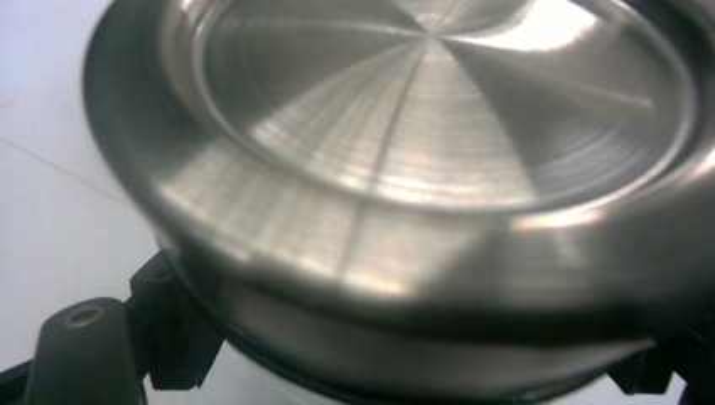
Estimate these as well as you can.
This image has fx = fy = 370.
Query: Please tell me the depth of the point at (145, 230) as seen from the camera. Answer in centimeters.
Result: Depth: 18.9 cm.
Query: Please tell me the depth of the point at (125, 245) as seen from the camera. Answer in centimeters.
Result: Depth: 18.3 cm.
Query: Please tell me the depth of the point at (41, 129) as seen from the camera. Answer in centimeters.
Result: Depth: 23.6 cm.
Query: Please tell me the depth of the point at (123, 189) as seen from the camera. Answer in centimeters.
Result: Depth: 20.2 cm.
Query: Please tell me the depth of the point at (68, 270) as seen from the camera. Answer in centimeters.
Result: Depth: 17.5 cm.
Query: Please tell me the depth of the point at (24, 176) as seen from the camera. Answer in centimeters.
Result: Depth: 21.1 cm.
